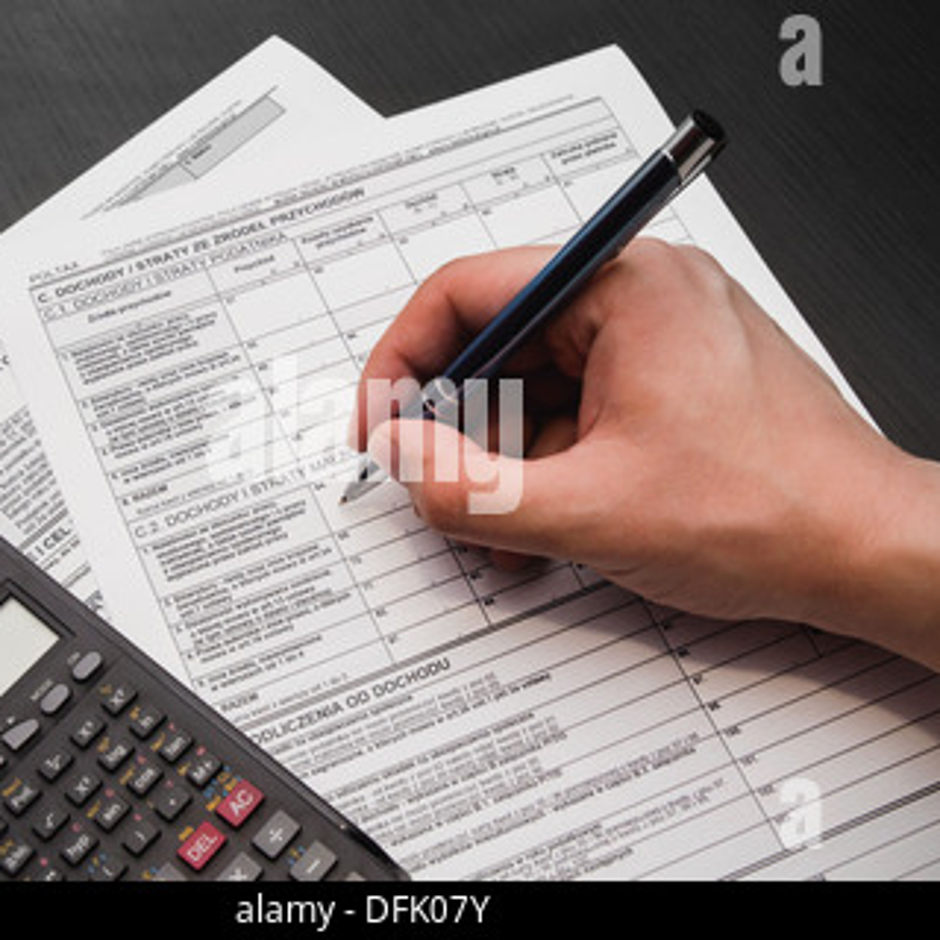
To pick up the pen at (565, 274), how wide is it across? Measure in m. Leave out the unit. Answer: 0.009
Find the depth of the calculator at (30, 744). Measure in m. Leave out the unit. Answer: 0.410
